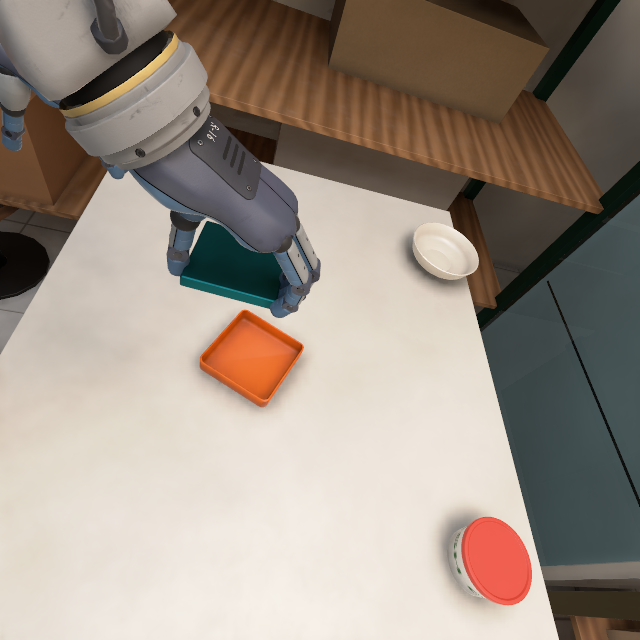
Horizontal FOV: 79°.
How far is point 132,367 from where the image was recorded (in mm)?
601

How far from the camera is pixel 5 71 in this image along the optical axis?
12.69 inches

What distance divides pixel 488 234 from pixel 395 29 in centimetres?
149.0

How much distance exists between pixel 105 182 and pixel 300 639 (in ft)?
2.83

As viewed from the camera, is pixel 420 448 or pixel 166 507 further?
pixel 420 448

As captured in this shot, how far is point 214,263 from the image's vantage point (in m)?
0.28

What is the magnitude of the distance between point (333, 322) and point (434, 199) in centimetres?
107.8

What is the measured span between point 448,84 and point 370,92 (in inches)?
10.08

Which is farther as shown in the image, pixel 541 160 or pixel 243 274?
pixel 541 160

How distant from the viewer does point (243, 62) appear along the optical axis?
103.6cm

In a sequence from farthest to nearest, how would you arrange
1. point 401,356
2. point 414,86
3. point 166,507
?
point 414,86, point 401,356, point 166,507

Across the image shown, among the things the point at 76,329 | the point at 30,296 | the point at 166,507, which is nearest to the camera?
the point at 166,507

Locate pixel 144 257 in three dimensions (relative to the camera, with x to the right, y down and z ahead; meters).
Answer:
(-0.329, -0.117, 0.721)

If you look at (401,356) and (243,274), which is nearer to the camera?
(243,274)

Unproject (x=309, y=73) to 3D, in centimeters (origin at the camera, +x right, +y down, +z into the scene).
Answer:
(-3.0, -71.0, 110.8)

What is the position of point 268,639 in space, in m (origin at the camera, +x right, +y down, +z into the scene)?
(-0.062, 0.385, 0.464)

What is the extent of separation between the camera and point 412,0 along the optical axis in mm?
1027

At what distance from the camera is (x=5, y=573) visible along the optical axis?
17.04 inches

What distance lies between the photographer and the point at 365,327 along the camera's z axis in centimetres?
77.5

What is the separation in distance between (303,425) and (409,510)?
0.684ft

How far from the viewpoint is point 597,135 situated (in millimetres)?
1796

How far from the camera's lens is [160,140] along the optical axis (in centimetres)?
16.2

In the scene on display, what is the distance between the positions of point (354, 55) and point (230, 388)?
1056 millimetres
